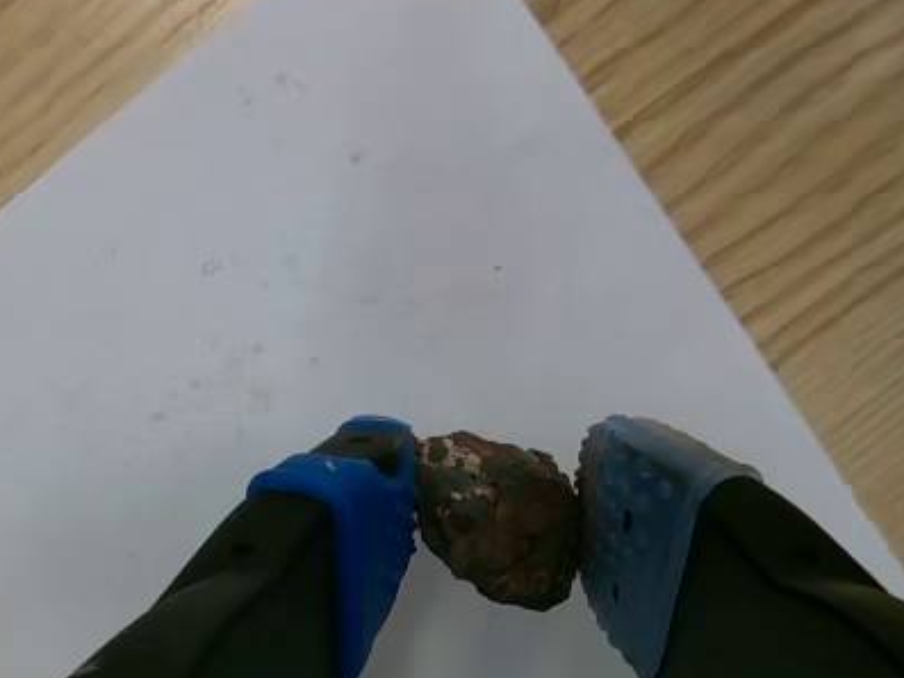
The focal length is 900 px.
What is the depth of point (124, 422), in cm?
13.1
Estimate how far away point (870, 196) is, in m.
0.13
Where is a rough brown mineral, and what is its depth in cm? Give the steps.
Position in the image: (497, 503)
Endpoints: (420, 521), (579, 521)
Size in pixels = 579 - 420 = 159 px
Real size ≈ 2.5 cm
Distance = focal length × real size / size in pixels = 900 × 2.5 / 159 = 14.2 cm
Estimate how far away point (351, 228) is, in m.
0.13
